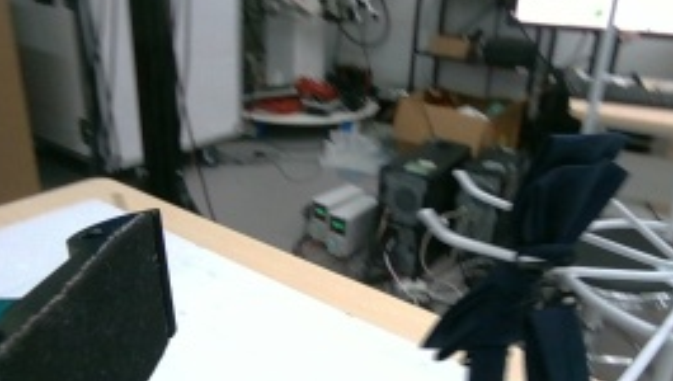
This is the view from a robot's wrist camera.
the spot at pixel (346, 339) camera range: 0.47 m
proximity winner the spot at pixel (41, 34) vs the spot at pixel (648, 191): The spot at pixel (648, 191)
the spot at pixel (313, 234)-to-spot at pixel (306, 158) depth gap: 0.81 m
